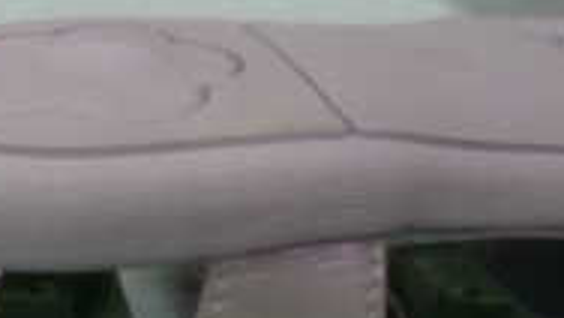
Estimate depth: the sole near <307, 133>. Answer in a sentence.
The camera is separated from the sole near <307, 133> by 2.7 in.
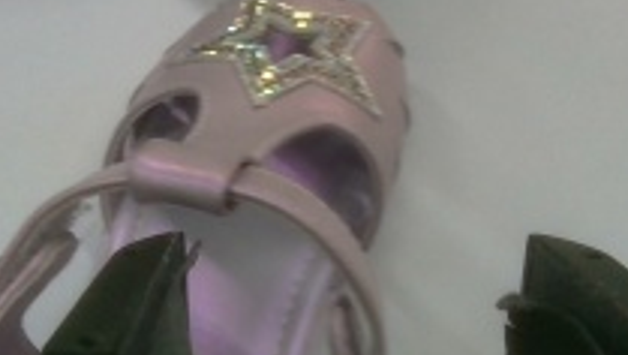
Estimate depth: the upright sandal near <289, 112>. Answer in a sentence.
The camera is separated from the upright sandal near <289, 112> by 5.8 in.
